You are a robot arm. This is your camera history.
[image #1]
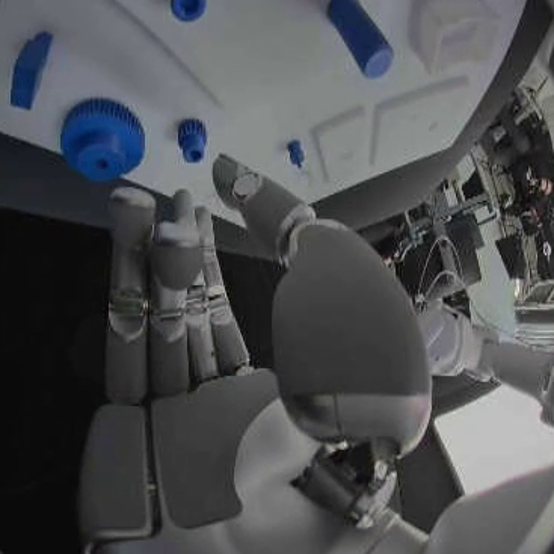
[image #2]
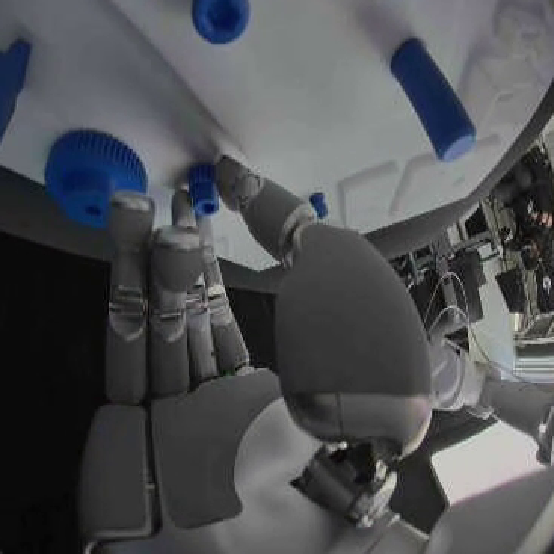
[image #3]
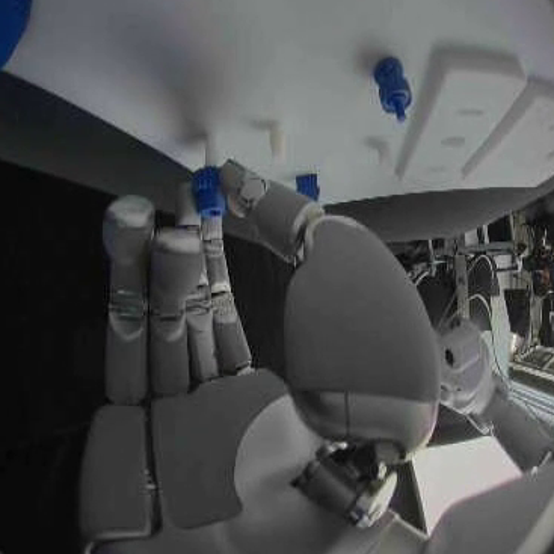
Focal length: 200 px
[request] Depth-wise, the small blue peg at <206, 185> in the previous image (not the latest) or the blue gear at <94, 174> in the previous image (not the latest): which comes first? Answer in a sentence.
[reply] Comparing the small blue peg at <206, 185> in the previous image (not the latest) with the blue gear at <94, 174> in the previous image (not the latest), the nearer to the camera is the blue gear.
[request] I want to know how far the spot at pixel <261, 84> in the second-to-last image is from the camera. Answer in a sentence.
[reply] Relative to the camera, the spot at pixel <261, 84> in the second-to-last image sits at a depth of 6.3 centimeters.
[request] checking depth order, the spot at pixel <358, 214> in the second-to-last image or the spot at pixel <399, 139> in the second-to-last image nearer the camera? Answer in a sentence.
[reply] Looking at the spot at pixel <358, 214> in the second-to-last image and the spot at pixel <399, 139> in the second-to-last image, what sits nearer the lens is the spot at pixel <399, 139> in the second-to-last image.
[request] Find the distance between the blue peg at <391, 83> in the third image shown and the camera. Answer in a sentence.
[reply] The camera sees the blue peg at <391, 83> in the third image shown at a depth of 6.1 centimeters.
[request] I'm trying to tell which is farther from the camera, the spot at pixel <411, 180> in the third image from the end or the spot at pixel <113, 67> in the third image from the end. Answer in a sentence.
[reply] Measured from the camera, the farther of the spot at pixel <411, 180> in the third image from the end and the spot at pixel <113, 67> in the third image from the end is the spot at pixel <411, 180> in the third image from the end.
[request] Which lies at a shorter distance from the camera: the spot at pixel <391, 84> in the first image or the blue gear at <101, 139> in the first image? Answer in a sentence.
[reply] In the depth comparison of the spot at pixel <391, 84> in the first image and the blue gear at <101, 139> in the first image, the closer one is the blue gear at <101, 139> in the first image.
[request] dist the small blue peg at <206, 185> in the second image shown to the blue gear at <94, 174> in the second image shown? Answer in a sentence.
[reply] The straight-line distance between the small blue peg at <206, 185> in the second image shown and the blue gear at <94, 174> in the second image shown is 6.1 centimeters.
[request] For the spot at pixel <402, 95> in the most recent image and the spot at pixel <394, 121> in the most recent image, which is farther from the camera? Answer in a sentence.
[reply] Checking the spot at pixel <402, 95> in the most recent image against the spot at pixel <394, 121> in the most recent image, the farther from the camera turns out to be the spot at pixel <394, 121> in the most recent image.
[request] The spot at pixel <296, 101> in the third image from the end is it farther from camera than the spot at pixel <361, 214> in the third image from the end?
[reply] Nope.
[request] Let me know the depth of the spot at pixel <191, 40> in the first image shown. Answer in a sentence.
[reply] The spot at pixel <191, 40> in the first image shown has a depth from the camera of 6.2 centimeters.
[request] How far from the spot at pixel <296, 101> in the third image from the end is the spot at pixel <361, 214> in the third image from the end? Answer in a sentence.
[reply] The spot at pixel <361, 214> in the third image from the end and the spot at pixel <296, 101> in the third image from the end are 46.2 centimeters apart.
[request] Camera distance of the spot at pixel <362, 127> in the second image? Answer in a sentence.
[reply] The spot at pixel <362, 127> in the second image lies at roughly 9.6 centimeters from the camera.
